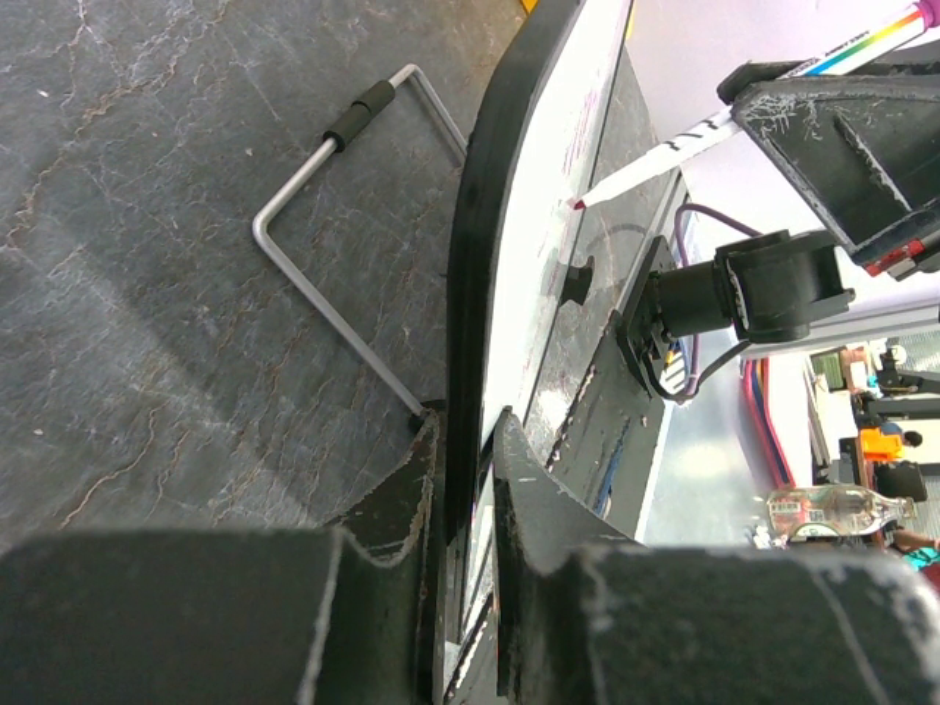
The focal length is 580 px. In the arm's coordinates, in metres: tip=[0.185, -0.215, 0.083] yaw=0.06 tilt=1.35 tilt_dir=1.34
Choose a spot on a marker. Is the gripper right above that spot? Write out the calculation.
Marker: pixel (873, 37)
Where the gripper would land: (285, 461)
Error right in the picture ≈ 0.082 m
Error up in the picture ≈ 0.131 m
Picture right, in the arm's axes = (cos(yaw), sin(yaw)) = (cos(0.06), sin(0.06)) = (0.998, 0.060)
Picture up, in the arm's axes = (-sin(yaw), cos(yaw)) = (-0.060, 0.998)
Move = error right × picture right + error up × picture up = 0.082 × (0.998, 0.060) + 0.131 × (-0.060, 0.998) = (0.074, 0.136) m
Goal = tip + move = (0.185, -0.215) + (0.074, 0.136) = (0.259, -0.079) m
Length of the move = √(0.074² + 0.136²) = 0.155 m
Lined up (within 0.02 m)? 0.155 ≥ 0.02, so no
